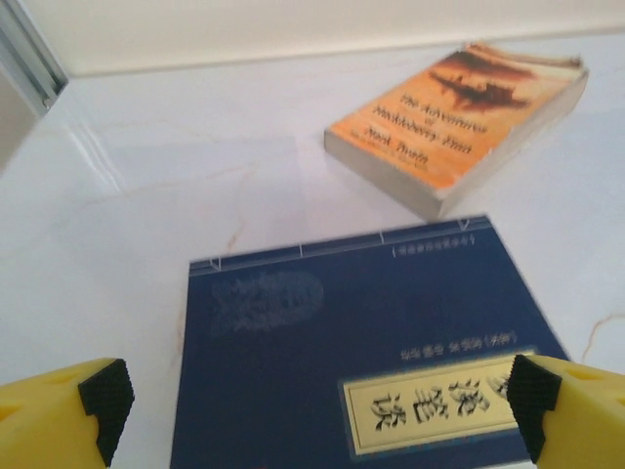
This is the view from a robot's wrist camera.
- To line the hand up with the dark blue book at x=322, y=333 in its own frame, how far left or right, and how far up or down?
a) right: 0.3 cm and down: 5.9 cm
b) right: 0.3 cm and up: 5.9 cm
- a) right: 0.3 cm and down: 5.9 cm
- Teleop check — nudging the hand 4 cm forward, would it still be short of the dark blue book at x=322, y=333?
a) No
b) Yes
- b) Yes
